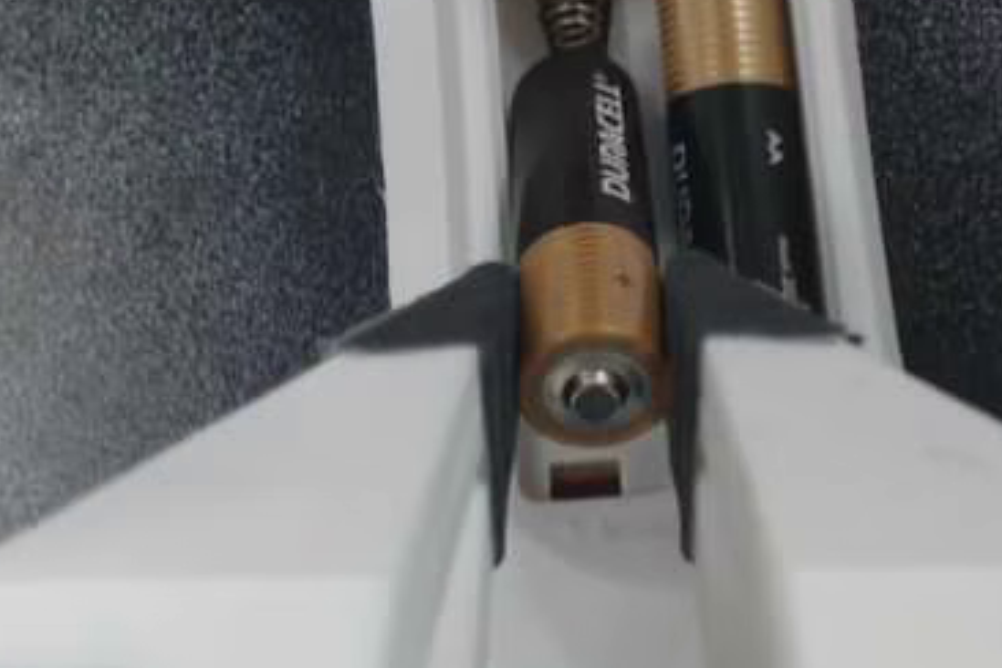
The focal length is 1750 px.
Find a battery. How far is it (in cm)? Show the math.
Location: (737, 151)
Endpoints: (668, 137), (802, 120)
Apparent size = √((802 − 668)² + (137 − 120)²) = 135 px
Real size ≈ 1.3 cm
Depth = focal length × real size ÷ apparent size = 1750 × 1.3 ÷ 135 = 16.9 cm
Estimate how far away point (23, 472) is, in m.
0.19
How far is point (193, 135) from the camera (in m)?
0.20
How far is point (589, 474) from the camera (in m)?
0.17
